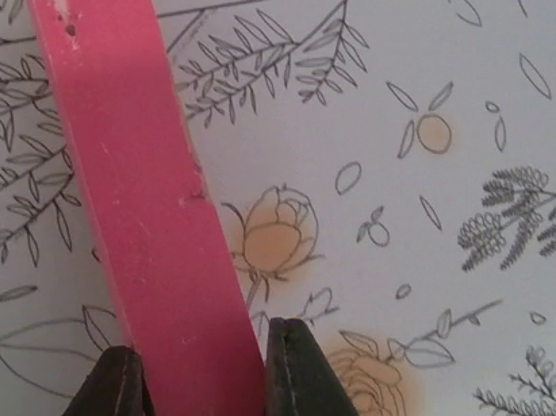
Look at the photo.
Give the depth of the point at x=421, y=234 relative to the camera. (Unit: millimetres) approx. 139 millimetres
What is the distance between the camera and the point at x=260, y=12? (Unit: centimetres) approx. 12.8 centimetres
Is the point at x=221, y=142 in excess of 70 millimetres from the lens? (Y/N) Y
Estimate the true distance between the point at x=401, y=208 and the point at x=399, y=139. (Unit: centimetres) approx. 1.6 centimetres
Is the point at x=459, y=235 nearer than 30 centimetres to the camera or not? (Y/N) Y
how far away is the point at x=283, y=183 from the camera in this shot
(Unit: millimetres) approx. 126 millimetres
